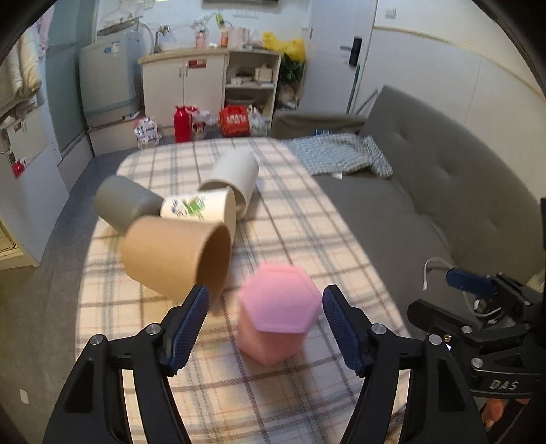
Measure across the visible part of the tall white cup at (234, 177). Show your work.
Physical span: about 6.7 cm
Edge pixels: (214, 164), (254, 190)
Apparent span = sqrt((254 - 214)^2 + (190 - 164)^2) = 48 px
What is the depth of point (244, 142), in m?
0.473
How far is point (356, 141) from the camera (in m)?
0.922
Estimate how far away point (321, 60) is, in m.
1.318
